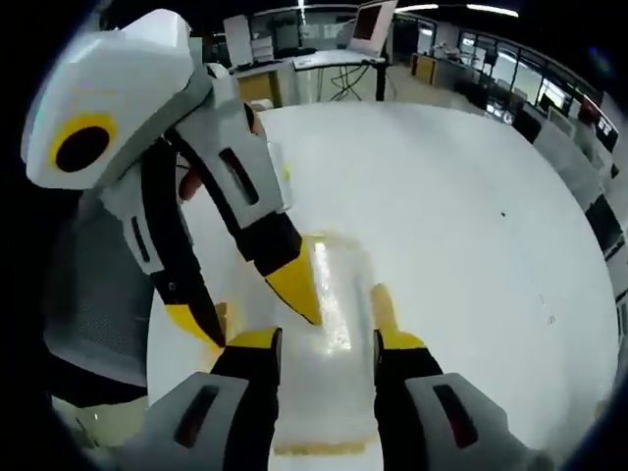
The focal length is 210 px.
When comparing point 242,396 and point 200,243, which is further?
point 200,243

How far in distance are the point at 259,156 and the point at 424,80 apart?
5.02m

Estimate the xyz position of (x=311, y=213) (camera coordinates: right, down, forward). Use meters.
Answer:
(-0.013, -0.036, 0.287)

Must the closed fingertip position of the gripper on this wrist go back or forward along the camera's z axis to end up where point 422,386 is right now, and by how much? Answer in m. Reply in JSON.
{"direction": "back", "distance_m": 0.076}

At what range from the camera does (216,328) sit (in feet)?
0.38

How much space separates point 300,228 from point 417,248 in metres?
0.15

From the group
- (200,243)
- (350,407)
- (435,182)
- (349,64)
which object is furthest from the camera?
(349,64)

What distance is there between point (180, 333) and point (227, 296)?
87mm

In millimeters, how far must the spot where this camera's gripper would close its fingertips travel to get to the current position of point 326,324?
83

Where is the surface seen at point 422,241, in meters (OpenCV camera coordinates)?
(0.131, 0.003, 0.249)

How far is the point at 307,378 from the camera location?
17.4cm

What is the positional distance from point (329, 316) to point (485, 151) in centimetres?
54.2

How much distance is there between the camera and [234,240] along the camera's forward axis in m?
0.27

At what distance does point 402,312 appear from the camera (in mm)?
203

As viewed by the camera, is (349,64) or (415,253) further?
(349,64)

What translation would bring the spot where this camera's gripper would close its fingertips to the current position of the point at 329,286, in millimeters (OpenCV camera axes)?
(-2, -4, 100)

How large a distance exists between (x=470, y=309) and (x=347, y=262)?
6.48 inches

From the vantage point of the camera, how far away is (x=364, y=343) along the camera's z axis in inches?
7.45

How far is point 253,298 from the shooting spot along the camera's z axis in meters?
0.23

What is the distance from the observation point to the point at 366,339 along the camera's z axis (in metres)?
0.19

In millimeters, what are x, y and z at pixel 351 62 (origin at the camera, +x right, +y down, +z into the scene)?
(88, -514, 436)

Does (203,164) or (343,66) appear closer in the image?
(203,164)

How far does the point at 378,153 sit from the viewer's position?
14.26 inches

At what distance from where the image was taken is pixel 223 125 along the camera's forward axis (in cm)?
6.7

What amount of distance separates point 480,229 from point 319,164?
29.0 centimetres

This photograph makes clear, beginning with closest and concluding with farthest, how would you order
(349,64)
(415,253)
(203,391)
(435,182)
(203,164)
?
(203,391)
(203,164)
(415,253)
(435,182)
(349,64)

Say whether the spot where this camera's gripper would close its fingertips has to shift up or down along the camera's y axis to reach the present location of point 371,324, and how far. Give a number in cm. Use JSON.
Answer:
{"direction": "down", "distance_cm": 3.2}
